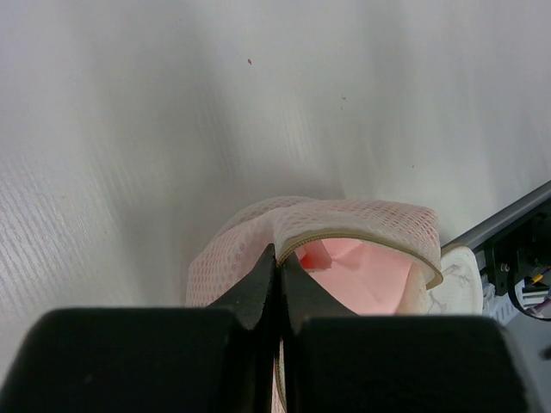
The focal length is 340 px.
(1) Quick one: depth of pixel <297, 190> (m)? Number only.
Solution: 0.256
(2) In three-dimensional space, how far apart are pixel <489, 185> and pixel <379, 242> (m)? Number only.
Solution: 0.307
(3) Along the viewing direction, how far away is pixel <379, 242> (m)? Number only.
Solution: 0.150
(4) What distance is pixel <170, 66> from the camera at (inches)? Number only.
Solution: 8.1
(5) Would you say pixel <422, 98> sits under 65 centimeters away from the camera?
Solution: yes
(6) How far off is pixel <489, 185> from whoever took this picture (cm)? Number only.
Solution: 38.4
